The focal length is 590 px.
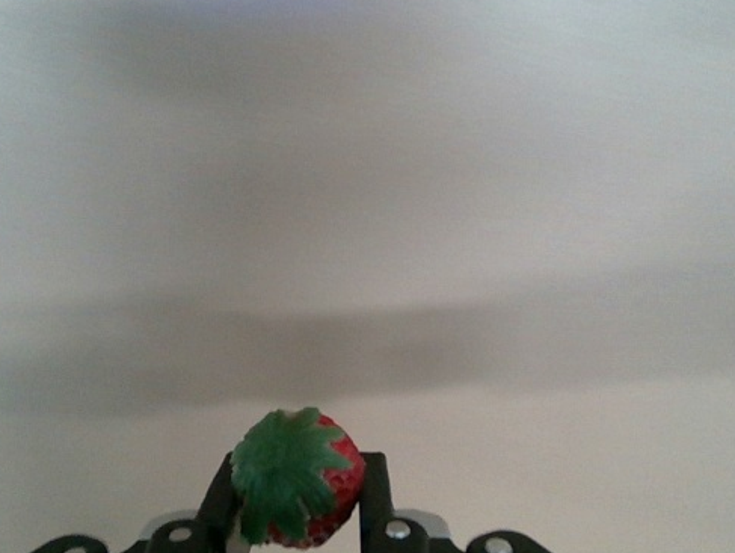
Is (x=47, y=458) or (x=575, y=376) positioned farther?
(x=47, y=458)

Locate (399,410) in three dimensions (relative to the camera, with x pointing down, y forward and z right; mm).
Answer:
(51, 223, 12)

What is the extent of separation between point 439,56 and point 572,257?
0.077 meters

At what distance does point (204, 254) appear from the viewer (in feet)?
0.643

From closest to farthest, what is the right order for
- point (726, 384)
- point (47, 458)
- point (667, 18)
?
1. point (667, 18)
2. point (726, 384)
3. point (47, 458)

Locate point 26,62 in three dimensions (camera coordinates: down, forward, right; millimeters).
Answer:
(-64, 169, -102)

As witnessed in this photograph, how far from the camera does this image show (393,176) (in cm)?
18.2

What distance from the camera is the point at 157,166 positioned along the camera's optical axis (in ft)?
0.600

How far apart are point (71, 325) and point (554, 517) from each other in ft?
0.677

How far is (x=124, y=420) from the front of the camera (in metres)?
0.230

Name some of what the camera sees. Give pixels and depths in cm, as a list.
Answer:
- small red strawberry (290, 475): 13.6 cm

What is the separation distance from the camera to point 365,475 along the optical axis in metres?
0.143

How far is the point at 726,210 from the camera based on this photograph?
0.601ft

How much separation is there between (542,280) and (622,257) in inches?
1.02

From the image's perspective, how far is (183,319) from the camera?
0.208 metres

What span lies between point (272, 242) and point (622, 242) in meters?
0.113

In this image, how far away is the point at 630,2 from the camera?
15.8 centimetres

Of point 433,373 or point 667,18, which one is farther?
point 433,373
